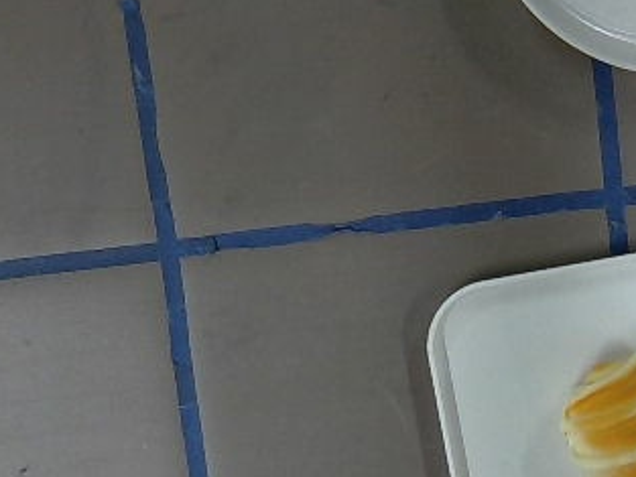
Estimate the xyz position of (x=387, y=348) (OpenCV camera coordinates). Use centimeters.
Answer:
(3.7, 5.9, 50.2)

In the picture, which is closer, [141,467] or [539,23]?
[539,23]

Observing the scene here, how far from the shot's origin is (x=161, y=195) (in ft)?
1.65

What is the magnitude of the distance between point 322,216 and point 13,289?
6.65 inches

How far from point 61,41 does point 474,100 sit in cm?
21.7

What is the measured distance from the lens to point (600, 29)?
47.4 centimetres

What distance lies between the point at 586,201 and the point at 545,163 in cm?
3.0

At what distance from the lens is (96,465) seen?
0.52 m

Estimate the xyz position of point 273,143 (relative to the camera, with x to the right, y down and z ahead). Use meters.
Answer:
(-0.023, -0.050, 0.496)

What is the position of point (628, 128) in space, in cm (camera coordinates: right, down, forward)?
(16.3, -5.8, 48.4)

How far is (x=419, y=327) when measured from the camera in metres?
0.50

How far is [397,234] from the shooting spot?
1.629 ft

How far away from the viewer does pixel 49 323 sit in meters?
0.51

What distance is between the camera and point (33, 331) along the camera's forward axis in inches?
20.16

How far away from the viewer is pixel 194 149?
0.50m

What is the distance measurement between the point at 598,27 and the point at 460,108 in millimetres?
81

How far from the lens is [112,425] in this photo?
0.51 meters

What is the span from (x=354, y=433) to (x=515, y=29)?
0.23 m

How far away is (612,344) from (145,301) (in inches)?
9.86
